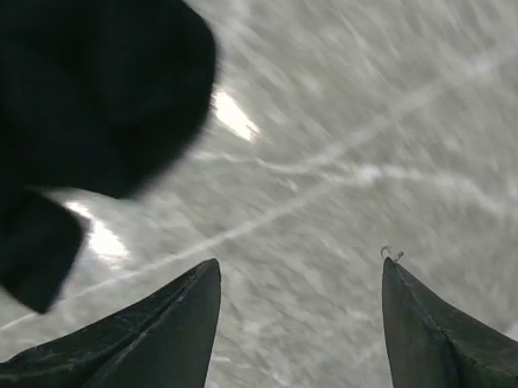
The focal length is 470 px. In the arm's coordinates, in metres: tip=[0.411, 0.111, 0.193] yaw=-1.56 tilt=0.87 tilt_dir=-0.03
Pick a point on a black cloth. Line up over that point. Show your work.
Black cloth: at (71, 68)
Where the gripper would land: (298, 238)
Error right in the picture ≈ -0.132 m
Error up in the picture ≈ 0.102 m
Picture right, in the arm's axes = (cos(yaw), sin(yaw)) = (cos(-1.56), sin(-1.56)) = (0.011, -1.000)
Picture up, in the arm's axes = (-sin(yaw), cos(yaw)) = (1.000, 0.011)
Move = error right · picture right + error up · picture up = -0.132 · (0.011, -1.000) + 0.102 · (1.000, 0.011) = (0.101, 0.133) m
Target = tip + move = (0.411, 0.111) + (0.101, 0.133) = (0.512, 0.244) m
Length of the move = √(0.101² + 0.133²) = 0.167 m
Lined up before moving (within 0.02 m)? 0.167 ≥ 0.02, so no
